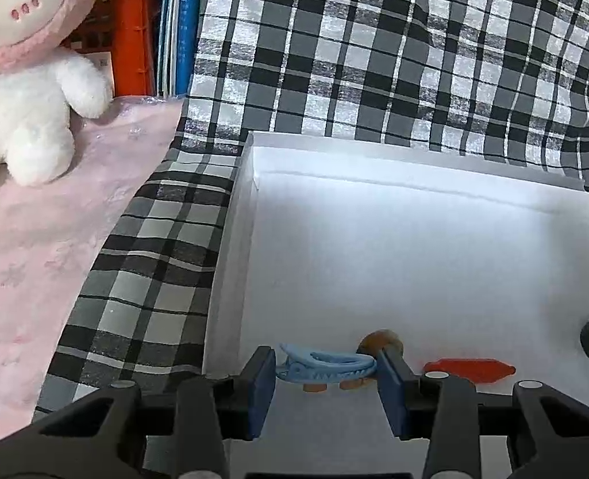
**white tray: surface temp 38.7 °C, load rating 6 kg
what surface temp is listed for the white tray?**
38.7 °C

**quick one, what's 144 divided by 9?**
It's 16.

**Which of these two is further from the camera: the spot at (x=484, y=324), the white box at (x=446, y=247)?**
Of the spot at (x=484, y=324) and the white box at (x=446, y=247), the one with the larger depth is the white box at (x=446, y=247).

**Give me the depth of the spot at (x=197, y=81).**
The range from the camera to the spot at (x=197, y=81) is 290 mm.

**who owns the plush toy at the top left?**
I can't tell who owns it from a photo.

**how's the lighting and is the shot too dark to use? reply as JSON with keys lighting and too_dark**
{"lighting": "soft and fairly even", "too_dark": false}

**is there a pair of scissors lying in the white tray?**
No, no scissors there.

